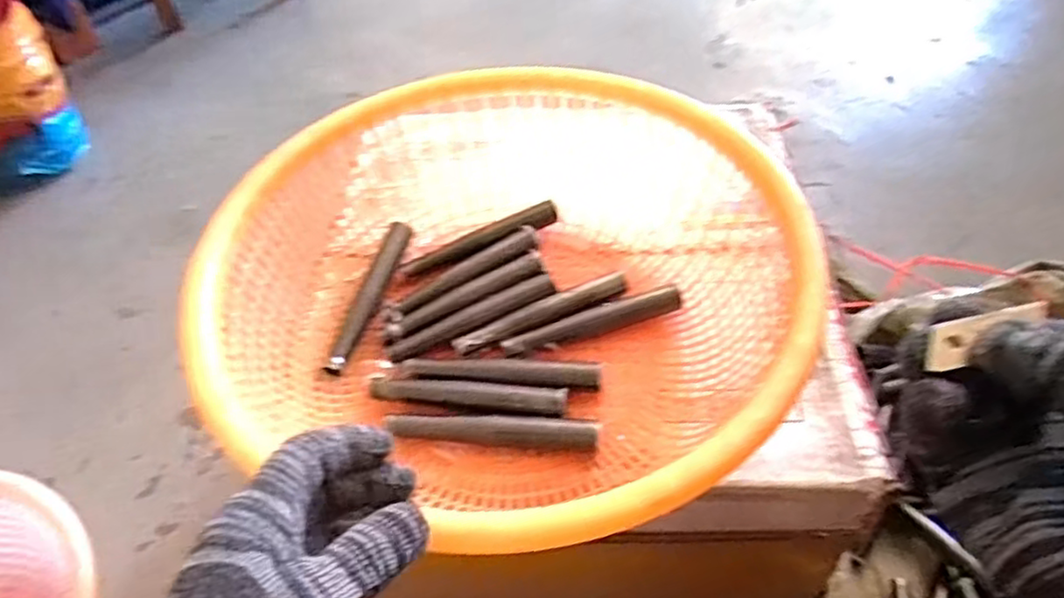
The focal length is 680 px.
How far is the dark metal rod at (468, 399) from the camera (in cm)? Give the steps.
Edge pixels: (368, 387), (567, 404)
Actual size: about 14.6 cm
Size in the image = sqrt((567 - 368)^2 + (404 - 387)^2) = 200 px
Distance = focal length * actual size / size in the image = 680 * 14.6 / 200 = 49.6 cm
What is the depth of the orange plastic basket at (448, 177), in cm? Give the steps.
Edge pixels: (177, 303), (829, 299)
Actual size: about 48.2 cm
Size in the image = sqrt((829 - 177)^2 + (303 - 299)^2) = 652 px
Distance = focal length * actual size / size in the image = 680 * 48.2 / 652 = 50.3 cm
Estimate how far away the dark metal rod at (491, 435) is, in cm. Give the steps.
Edge pixels: (383, 426), (599, 435)
Actual size: about 15.4 cm
Size in the image = sqrt((599 - 383)^2 + (435 - 426)^2) = 216 px
Distance = focal length * actual size / size in the image = 680 * 15.4 / 216 = 48.5 cm
